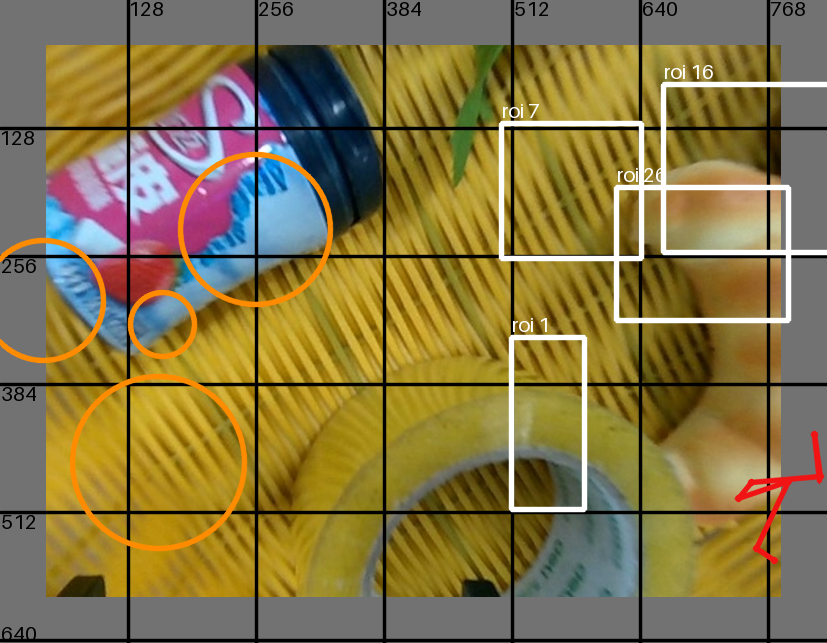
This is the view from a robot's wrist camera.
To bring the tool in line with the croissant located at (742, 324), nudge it right.
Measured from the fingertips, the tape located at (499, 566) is 0.092 metres away.
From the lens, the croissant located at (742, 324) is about 0.186 metres away.
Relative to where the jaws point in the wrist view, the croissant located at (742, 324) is 0.072 metres up.
